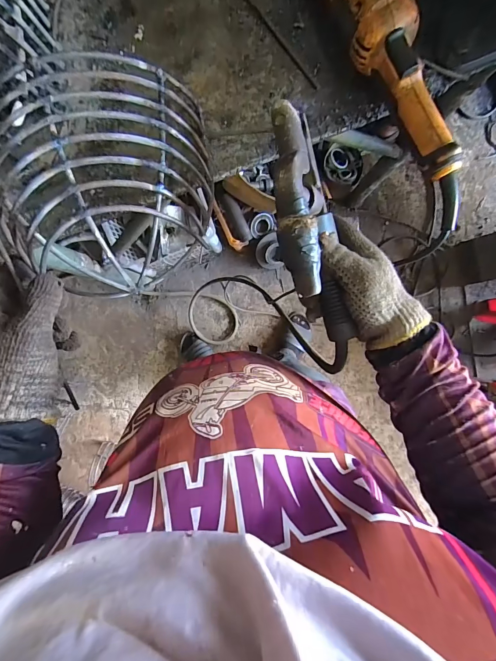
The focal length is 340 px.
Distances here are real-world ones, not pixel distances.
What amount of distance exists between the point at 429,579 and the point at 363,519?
4.0 cm

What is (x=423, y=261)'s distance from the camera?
48.68 inches

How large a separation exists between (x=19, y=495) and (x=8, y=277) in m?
0.20

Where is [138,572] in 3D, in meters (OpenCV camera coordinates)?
(-0.054, 0.119, 0.168)

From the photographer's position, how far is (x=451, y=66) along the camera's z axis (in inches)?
13.95

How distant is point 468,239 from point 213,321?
3.135ft

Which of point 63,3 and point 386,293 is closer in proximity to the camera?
point 386,293

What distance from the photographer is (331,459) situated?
264 mm

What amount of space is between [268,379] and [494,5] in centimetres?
41.9

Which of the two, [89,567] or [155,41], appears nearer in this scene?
[89,567]

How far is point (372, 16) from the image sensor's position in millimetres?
297

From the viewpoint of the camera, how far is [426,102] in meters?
0.31

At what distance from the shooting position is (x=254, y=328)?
4.200ft

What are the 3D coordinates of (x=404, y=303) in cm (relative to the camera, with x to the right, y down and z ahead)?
(14.9, -2.5, 32.3)

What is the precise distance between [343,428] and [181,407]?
0.485 ft

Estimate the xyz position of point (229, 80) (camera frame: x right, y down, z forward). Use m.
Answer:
(-0.021, -0.277, 0.380)

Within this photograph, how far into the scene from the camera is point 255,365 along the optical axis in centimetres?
34.4

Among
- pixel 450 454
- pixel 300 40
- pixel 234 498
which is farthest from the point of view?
pixel 300 40

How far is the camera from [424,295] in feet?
4.11

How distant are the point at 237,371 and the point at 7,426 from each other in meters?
0.21

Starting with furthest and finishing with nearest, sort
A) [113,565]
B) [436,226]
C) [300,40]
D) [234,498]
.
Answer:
1. [436,226]
2. [300,40]
3. [234,498]
4. [113,565]

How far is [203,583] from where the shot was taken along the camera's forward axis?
0.525ft

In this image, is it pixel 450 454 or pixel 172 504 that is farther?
pixel 450 454
